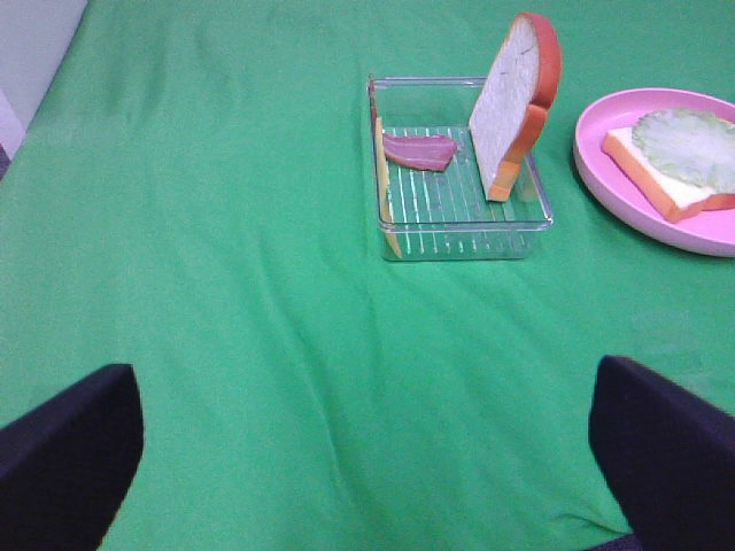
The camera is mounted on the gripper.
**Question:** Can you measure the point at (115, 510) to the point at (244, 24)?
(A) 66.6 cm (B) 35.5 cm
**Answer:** A

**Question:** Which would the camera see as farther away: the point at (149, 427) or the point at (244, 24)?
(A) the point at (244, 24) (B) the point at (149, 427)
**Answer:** A

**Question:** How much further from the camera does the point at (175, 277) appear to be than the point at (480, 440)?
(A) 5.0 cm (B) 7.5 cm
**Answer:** B

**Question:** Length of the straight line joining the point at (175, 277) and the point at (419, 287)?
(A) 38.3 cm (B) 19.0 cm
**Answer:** B

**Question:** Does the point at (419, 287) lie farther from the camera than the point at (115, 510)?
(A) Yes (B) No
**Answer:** A

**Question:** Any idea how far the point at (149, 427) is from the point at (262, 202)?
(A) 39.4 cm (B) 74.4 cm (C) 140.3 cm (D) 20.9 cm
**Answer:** D

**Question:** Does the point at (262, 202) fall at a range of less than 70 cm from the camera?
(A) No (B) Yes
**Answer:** B

